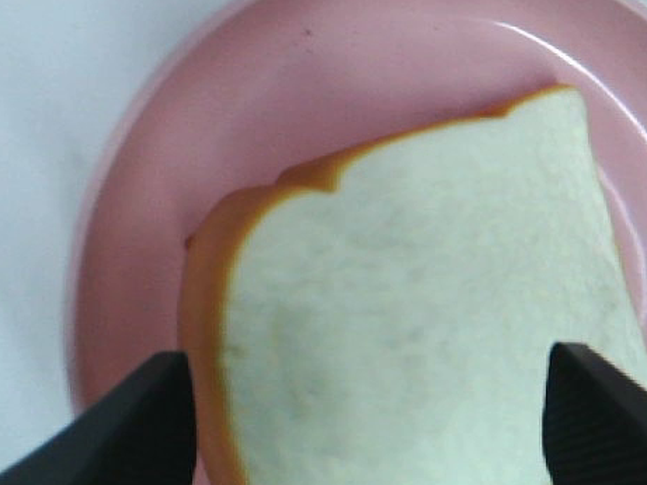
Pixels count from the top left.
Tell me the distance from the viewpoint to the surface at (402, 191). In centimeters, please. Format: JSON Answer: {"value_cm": 17.3}
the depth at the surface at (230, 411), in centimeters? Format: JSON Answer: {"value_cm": 16.1}
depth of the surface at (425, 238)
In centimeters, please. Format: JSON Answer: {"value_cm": 17.4}
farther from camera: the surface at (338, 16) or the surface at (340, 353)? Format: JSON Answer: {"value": "surface at (338, 16)"}
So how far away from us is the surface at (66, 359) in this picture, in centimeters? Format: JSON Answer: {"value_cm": 17.5}
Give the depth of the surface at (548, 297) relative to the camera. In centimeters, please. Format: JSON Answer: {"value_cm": 18.4}
